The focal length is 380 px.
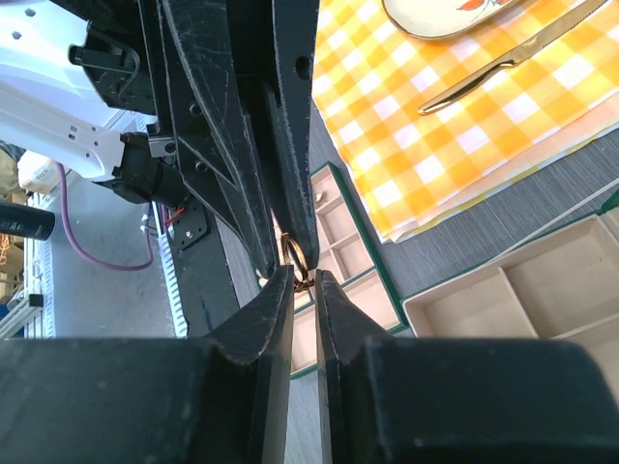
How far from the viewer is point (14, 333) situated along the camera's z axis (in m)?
0.825

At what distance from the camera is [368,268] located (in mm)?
423

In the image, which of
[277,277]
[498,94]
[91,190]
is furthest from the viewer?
[91,190]

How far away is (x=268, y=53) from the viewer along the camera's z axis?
0.492ft

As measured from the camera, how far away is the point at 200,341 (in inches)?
1.44

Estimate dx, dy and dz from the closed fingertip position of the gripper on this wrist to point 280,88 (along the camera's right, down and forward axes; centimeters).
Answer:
(-0.9, -7.5, 0.0)

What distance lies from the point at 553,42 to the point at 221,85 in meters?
0.385

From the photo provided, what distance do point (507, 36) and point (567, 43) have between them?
0.058m

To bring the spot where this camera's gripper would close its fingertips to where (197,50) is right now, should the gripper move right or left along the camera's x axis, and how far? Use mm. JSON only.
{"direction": "left", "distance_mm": 38}

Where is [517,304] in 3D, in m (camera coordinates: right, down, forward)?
(0.174, 0.062, 0.316)

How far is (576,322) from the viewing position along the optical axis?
0.312m

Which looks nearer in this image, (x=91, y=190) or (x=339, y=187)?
(x=339, y=187)

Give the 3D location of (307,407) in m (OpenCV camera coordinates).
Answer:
(-0.004, 0.200, 0.430)

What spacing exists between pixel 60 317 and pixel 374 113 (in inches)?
28.65

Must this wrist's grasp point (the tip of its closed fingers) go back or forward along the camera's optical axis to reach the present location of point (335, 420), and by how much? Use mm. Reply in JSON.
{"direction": "back", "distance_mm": 89}

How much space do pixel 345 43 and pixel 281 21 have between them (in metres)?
0.413

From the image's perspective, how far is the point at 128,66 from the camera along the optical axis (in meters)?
0.254

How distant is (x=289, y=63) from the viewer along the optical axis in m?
0.150

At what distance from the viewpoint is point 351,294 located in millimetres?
427

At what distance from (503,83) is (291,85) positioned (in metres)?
0.331

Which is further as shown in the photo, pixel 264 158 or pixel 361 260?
pixel 361 260

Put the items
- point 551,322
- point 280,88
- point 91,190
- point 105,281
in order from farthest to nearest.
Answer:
point 91,190
point 105,281
point 551,322
point 280,88

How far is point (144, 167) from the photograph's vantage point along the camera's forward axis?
0.525 m

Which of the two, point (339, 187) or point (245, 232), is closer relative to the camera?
point (245, 232)

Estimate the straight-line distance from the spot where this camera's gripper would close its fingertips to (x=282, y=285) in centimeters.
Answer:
3.1

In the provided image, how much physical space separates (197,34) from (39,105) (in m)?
0.393

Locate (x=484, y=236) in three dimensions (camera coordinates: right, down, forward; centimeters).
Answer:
(17.0, 0.5, 37.1)
